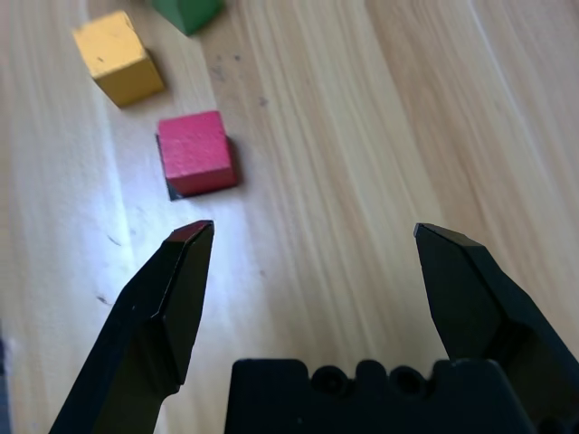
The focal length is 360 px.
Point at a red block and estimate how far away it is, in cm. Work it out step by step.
Pixel: (194, 151)
Endpoints: (189, 115), (205, 192)
Size in the image = √((205 − 189)² + (192 − 115)²) = 79 px
True size ≈ 5.2 cm
Distance from the camera = focal length × true size / size in the image = 360 × 5.2 / 79 = 23.7 cm
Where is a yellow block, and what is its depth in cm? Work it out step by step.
Pixel: (118, 56)
Endpoints: (91, 75), (143, 46)
Size in the image = √((143 − 91)² + (75 − 46)²) = 60 px
True size ≈ 3.8 cm
Distance from the camera = focal length × true size / size in the image = 360 × 3.8 / 60 = 22.8 cm
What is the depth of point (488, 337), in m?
0.084
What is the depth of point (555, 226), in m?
0.255
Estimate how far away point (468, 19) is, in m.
0.296
